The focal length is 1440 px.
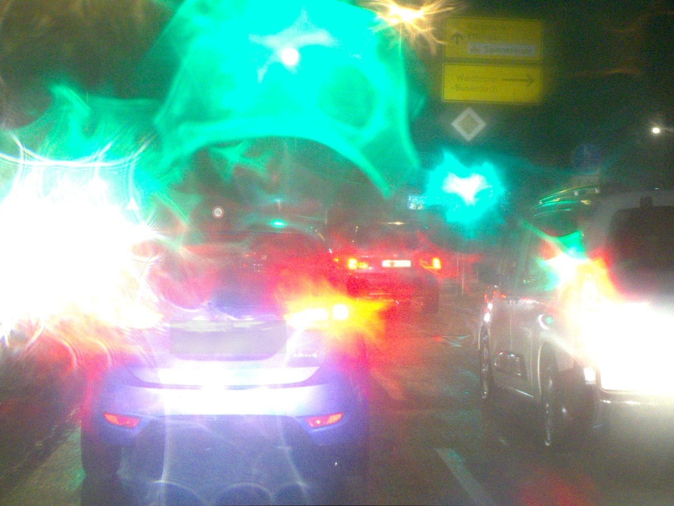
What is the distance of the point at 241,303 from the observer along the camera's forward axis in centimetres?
795

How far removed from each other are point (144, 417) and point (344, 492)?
3.83 feet

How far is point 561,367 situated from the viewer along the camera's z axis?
893 cm

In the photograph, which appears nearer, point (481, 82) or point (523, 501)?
point (523, 501)

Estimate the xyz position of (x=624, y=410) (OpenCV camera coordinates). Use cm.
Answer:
(176, 96, 885)

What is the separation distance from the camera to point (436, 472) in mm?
8965

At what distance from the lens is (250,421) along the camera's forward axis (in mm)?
7856

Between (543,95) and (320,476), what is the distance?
2564 centimetres

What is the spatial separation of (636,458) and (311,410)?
7.28 ft

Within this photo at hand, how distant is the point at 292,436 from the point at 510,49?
2568 centimetres

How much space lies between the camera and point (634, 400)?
8.85 meters

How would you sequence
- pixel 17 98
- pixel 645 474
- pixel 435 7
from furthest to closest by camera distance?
pixel 17 98 > pixel 435 7 > pixel 645 474

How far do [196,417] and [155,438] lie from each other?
10.4 inches

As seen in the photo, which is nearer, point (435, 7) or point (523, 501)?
point (523, 501)

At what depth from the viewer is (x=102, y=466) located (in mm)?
7870

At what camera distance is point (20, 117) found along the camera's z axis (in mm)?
47722

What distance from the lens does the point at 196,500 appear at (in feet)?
25.9

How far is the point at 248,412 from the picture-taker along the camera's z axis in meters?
7.88

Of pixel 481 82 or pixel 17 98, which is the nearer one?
pixel 481 82

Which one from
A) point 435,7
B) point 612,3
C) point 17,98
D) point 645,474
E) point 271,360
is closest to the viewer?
point 271,360

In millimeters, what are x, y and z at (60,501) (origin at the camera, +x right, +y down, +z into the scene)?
(-1507, 1340, 7847)

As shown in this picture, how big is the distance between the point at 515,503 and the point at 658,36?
82.5 ft

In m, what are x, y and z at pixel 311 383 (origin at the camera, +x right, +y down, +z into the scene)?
(-0.14, 0.72, 7.96)
